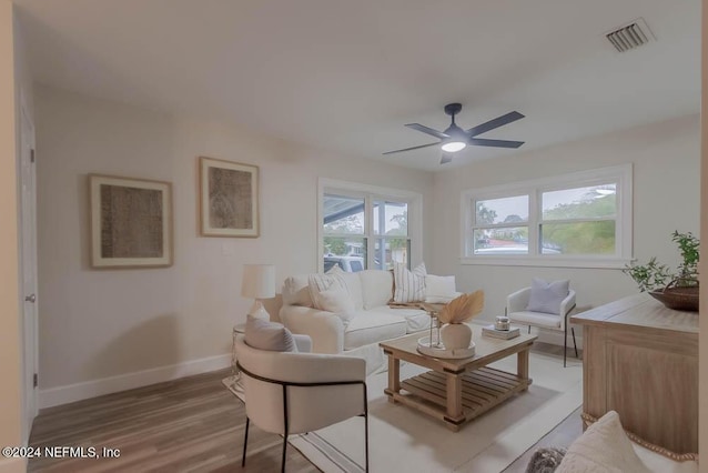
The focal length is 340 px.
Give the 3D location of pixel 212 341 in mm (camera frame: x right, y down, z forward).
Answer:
(-1410, 1044, 3394)

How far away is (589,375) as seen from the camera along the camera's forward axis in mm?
1472

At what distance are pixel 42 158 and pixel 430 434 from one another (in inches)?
136

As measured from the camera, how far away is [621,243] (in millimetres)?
3814

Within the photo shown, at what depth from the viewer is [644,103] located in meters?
3.04

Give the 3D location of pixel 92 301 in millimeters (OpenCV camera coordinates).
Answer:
(-2151, 534, 2803)

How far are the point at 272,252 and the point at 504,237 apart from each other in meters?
3.30

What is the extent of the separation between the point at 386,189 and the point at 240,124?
2272 mm

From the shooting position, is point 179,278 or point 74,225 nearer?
point 74,225

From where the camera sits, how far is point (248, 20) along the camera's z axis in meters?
1.91

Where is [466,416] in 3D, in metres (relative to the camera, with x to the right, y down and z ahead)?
(0.75, 1.19, 2.26)

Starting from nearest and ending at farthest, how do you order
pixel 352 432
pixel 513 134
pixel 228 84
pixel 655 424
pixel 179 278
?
1. pixel 655 424
2. pixel 352 432
3. pixel 228 84
4. pixel 179 278
5. pixel 513 134

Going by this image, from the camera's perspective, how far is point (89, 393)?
2.75 m

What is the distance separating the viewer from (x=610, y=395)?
141 centimetres

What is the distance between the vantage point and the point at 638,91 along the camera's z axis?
2.79 meters

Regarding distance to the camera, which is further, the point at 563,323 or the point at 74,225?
the point at 563,323

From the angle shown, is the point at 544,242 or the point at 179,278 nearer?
the point at 179,278

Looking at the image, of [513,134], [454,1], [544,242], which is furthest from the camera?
[544,242]

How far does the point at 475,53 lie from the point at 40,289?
3.58m

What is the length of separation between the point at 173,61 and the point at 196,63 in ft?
0.48

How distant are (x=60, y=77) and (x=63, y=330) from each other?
6.29 feet

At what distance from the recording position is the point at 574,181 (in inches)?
164

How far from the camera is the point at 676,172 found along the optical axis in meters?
3.44
